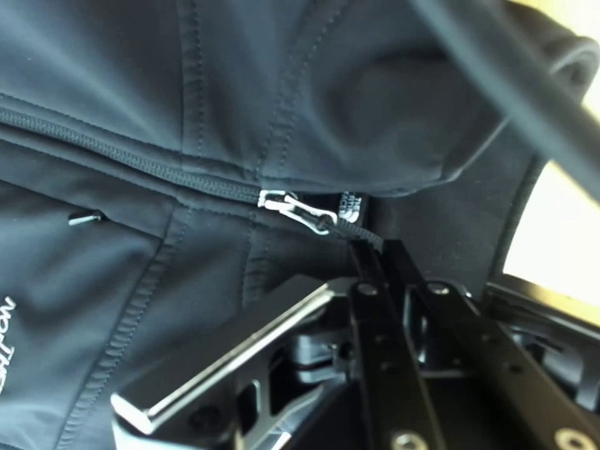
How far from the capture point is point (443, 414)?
86mm

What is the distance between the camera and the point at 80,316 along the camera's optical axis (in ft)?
0.66

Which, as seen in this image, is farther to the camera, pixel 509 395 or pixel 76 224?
pixel 76 224

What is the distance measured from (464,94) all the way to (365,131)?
0.118 ft

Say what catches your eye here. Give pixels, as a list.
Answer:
- cord (360, 233)

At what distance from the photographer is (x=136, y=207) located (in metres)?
0.19

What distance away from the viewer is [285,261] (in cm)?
18.8

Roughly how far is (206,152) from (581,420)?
14.6 centimetres

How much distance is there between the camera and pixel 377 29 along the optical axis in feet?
0.51

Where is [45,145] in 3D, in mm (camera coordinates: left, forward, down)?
(106, 191, -33)

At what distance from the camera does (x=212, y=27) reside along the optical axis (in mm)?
164

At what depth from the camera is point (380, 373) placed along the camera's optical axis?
89 mm

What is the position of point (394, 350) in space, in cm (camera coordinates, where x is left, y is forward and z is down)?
(-2.0, 9.6, 2.6)

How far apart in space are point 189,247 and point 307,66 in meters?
0.09

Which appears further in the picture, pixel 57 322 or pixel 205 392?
pixel 57 322

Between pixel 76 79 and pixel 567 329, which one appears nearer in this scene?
pixel 567 329

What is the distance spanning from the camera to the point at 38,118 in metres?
0.19

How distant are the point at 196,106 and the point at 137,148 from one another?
3.1 centimetres
